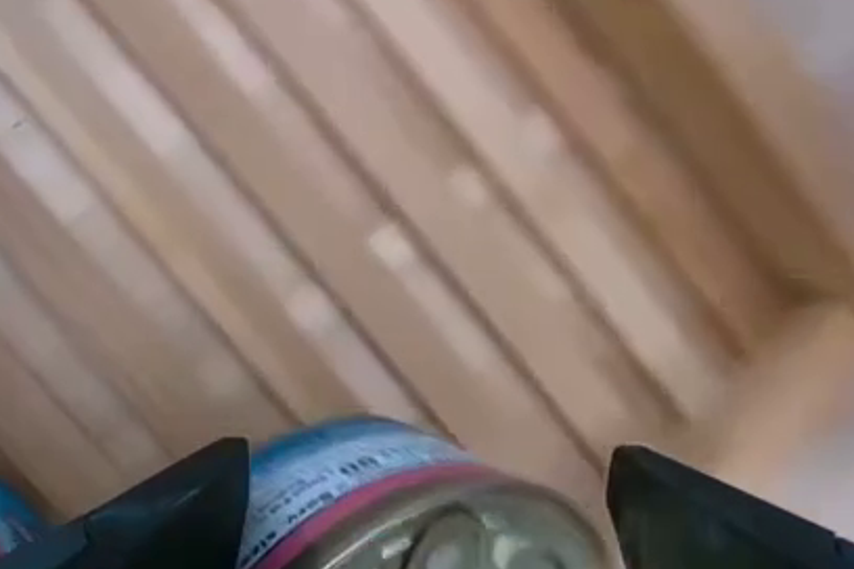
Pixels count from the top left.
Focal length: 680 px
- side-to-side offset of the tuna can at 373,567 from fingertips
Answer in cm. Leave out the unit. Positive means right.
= -0.8
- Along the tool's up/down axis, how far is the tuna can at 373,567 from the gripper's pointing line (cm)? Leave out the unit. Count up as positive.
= -0.6
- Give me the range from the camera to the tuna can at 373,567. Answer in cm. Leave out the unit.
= 9.6
